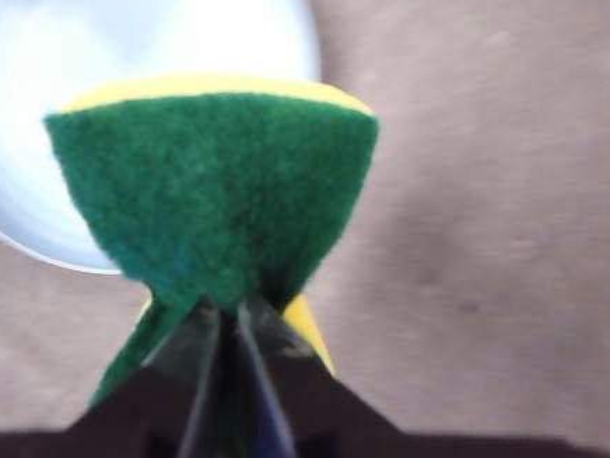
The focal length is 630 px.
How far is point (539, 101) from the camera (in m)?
0.373
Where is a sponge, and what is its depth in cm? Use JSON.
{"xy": [216, 184], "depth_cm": 12.9}
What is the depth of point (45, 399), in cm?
32.2
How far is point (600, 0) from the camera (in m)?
0.396
